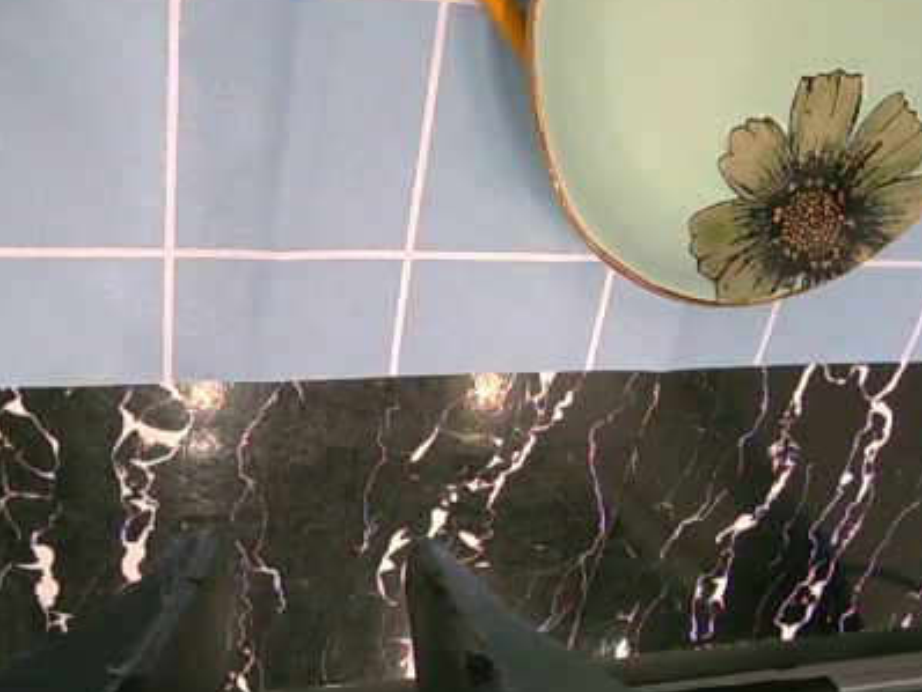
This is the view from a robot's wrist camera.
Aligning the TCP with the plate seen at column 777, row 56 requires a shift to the right.
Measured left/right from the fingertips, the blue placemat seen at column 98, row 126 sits 0.068 m left.
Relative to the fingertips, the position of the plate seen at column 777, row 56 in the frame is higher.
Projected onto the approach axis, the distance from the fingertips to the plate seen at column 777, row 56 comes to 0.218 m.
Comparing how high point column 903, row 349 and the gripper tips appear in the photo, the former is higher.
